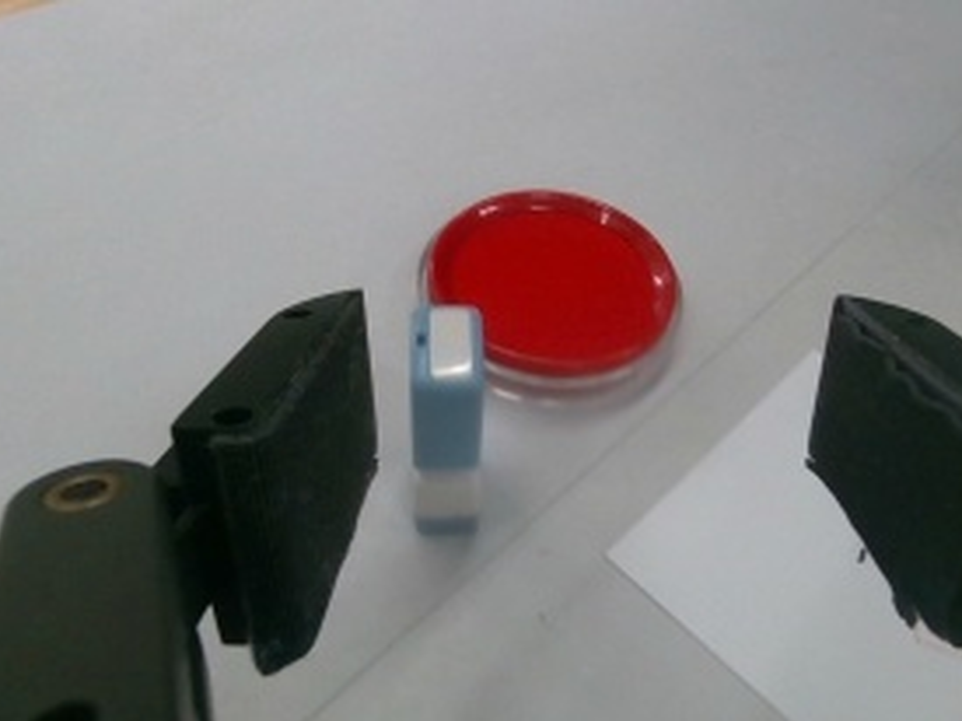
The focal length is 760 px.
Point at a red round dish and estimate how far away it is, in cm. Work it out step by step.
Pixel: (543, 257)
Endpoints: (428, 283), (676, 283)
Size in pixels = 676 - 428 = 248 px
True size ≈ 7.5 cm
Distance from the camera = focal length × true size / size in pixels = 760 × 7.5 / 248 = 23.0 cm
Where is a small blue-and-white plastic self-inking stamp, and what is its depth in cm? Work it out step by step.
Pixel: (446, 323)
Endpoints: (414, 418), (481, 418)
Size in pixels = 481 - 414 = 67 px
True size ≈ 1.4 cm
Distance from the camera = focal length × true size / size in pixels = 760 × 1.4 / 67 = 15.9 cm
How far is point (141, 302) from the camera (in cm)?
22.1
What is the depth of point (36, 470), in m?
0.186
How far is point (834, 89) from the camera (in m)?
0.342
